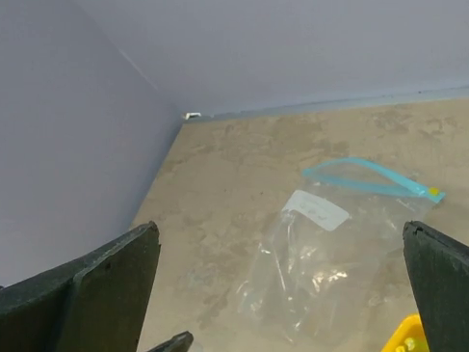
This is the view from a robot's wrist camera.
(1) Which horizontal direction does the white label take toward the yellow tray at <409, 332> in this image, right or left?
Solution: Right
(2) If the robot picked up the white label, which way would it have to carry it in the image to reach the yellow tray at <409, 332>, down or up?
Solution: Down
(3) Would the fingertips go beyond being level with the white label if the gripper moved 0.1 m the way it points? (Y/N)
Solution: N
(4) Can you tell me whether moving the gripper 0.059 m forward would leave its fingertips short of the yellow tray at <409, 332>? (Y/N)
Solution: Y
